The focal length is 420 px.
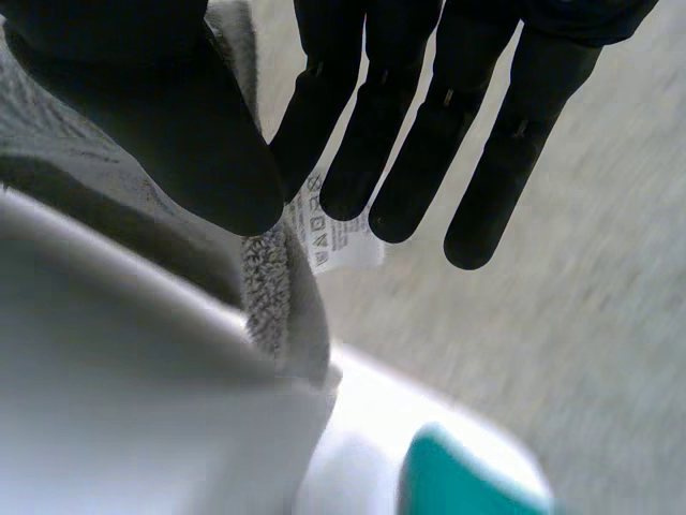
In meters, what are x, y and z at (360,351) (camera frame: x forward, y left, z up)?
(0.559, -0.028, -0.129)

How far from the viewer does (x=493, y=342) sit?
52.9 cm

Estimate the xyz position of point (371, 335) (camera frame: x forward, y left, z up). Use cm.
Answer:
(56.2, -4.3, -10.8)

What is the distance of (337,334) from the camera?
1.864ft

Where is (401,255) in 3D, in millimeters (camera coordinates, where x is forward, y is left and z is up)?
(540, -79, -2)

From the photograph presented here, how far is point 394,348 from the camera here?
558 mm

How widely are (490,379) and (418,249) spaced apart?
190 mm

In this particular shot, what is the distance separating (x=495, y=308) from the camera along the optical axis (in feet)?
1.713

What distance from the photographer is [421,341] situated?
55.0 centimetres

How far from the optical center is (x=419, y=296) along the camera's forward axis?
21.36 inches

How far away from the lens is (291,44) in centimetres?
53.2

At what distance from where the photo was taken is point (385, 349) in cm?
56.0

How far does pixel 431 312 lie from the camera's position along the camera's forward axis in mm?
542

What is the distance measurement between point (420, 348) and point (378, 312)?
0.071 m
